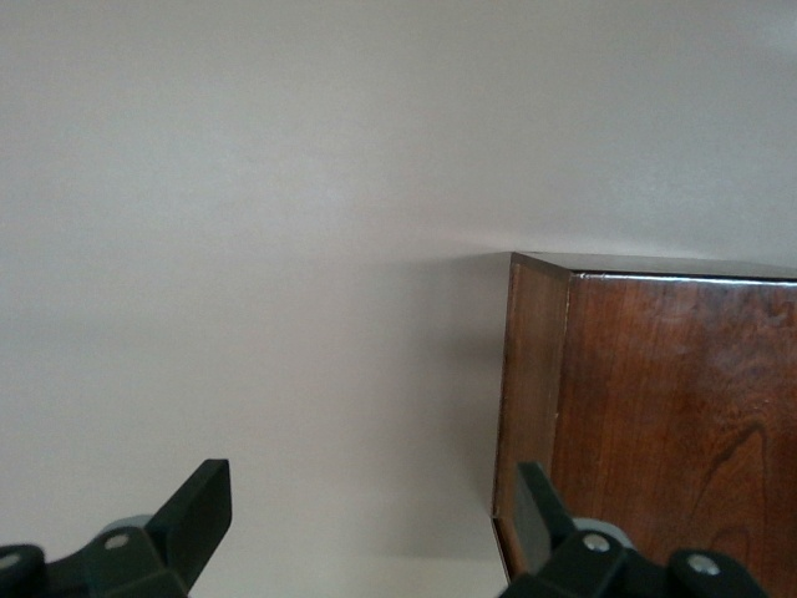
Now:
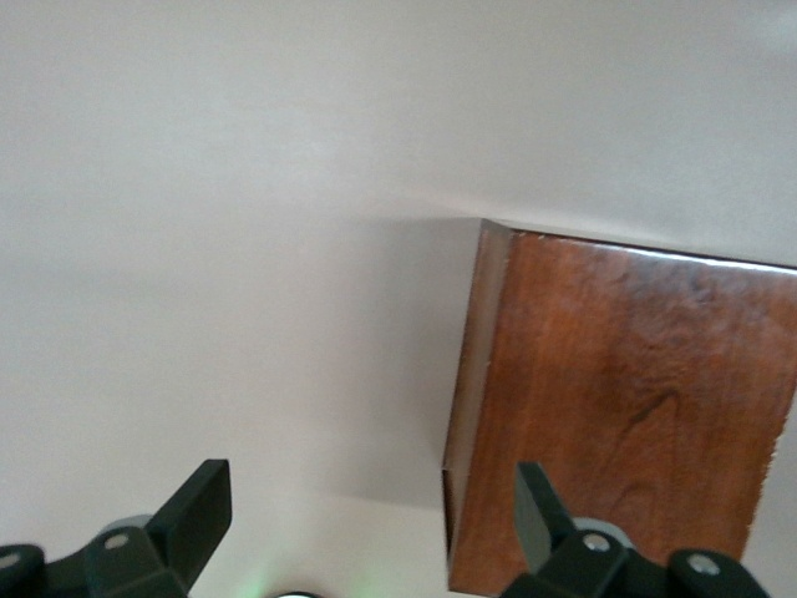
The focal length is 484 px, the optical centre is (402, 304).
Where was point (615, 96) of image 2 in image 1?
[636, 115]
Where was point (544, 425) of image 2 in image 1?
[622, 475]
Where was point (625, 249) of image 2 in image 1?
[693, 280]
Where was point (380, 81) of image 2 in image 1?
[393, 121]
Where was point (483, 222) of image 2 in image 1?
[514, 256]
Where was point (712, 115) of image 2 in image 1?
[737, 125]
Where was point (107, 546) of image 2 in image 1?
on the gripper
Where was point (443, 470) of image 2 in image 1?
[494, 518]
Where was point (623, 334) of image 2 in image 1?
[698, 370]
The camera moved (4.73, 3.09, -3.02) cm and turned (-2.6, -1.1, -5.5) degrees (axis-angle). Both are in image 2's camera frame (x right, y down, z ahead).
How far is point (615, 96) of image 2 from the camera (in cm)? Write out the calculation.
Same point in image 1: (636, 115)
Lens distortion: small
Without the rotation = (636, 115) rotated by (2.6, 1.1, 5.5) degrees = (671, 112)
Parallax in x = 671 − 615 = 56 px
Pixels from centre = 671 − 402 = 269 px
Depth = (focal length × move right − pixels from centre × move ahead) ÷ parallax = (484 × 4.73 − 269 × (-3.02)) ÷ 56 = (2289.32 − (-812.38)) ÷ 56 = 3101.7 ÷ 56 = 55.4 cm
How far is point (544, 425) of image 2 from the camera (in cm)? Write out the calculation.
Same point in image 1: (622, 475)
Lens distortion: small
Without the rotation = (622, 475) rotated by (2.6, 1.1, 5.5) degrees = (613, 472)
Parallax in x = 613 − 544 = 69 px
Pixels from centre = 613 − 402 = 211 px
Depth = (focal length × move right − pixels from centre × move ahead) ÷ parallax = (484 × 4.73 − 211 × (-3.02)) ÷ 69 = (2289.32 − (-637.22)) ÷ 69 = 2926.54 ÷ 69 = 42.4 cm
